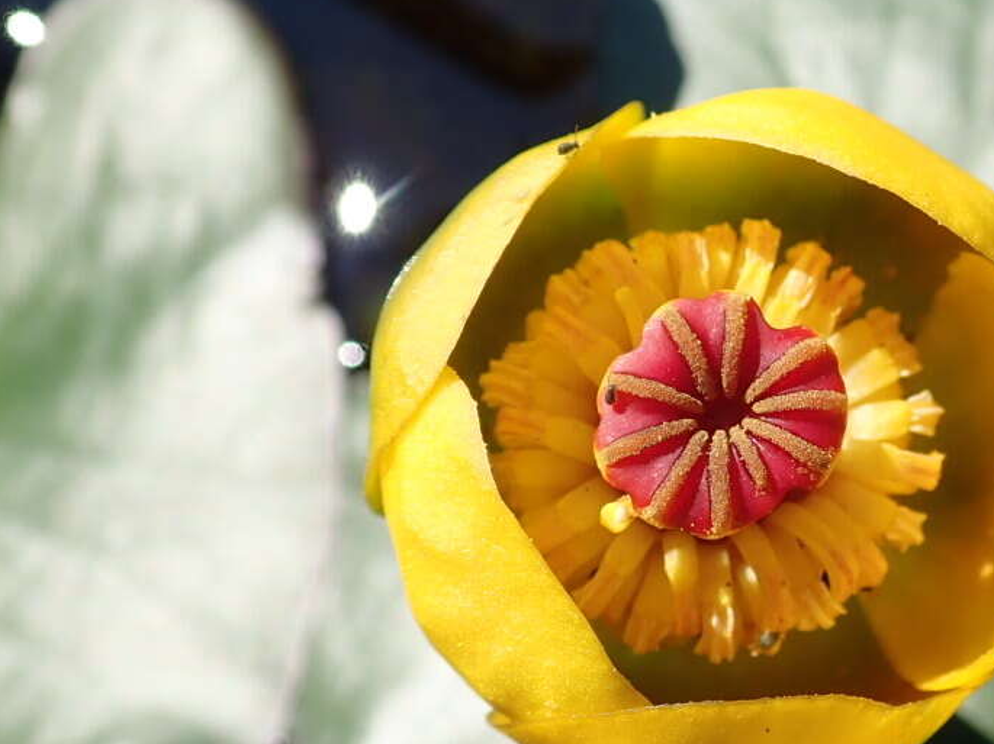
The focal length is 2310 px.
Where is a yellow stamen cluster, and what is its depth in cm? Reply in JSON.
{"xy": [761, 551], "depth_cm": 11.1}
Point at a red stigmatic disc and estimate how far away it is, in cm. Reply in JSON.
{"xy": [719, 416], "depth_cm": 10.8}
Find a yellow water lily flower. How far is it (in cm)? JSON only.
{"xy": [724, 451], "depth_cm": 10.7}
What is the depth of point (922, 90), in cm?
13.2
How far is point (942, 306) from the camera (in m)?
0.117
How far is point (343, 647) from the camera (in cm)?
13.4
